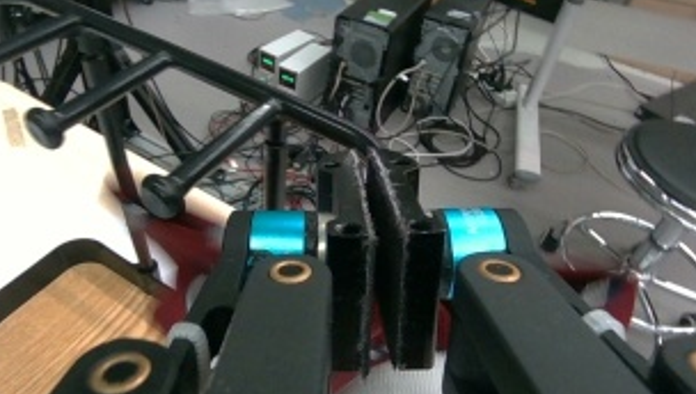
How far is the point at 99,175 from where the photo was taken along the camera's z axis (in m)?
0.38

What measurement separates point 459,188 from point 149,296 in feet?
4.03

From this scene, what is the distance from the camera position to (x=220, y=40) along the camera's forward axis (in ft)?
6.20

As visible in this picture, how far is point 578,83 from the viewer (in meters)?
2.01

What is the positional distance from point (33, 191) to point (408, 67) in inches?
53.05

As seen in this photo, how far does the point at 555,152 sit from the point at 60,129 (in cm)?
169.0

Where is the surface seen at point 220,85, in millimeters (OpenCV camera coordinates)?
(-42, -37, 160)

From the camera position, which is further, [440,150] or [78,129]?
[440,150]

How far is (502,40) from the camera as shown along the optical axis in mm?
2197

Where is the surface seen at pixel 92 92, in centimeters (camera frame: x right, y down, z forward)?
(-7.5, -3.0, 13.8)

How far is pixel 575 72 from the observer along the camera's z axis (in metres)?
2.09

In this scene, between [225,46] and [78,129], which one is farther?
[225,46]

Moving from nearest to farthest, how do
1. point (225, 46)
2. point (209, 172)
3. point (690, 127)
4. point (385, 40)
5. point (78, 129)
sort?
point (209, 172) → point (78, 129) → point (690, 127) → point (385, 40) → point (225, 46)

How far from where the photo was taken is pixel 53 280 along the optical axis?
292 mm

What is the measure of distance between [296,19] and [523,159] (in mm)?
1175

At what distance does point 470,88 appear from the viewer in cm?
186.9

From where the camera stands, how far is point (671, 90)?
2.07 meters

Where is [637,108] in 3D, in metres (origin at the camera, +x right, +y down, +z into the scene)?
(1.057, -0.326, 1.885)

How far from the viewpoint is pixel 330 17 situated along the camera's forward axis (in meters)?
2.17

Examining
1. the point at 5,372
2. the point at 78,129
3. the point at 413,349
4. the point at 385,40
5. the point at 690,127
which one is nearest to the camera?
the point at 413,349

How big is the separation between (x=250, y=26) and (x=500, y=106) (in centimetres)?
103.8

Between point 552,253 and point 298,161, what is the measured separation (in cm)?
69.3
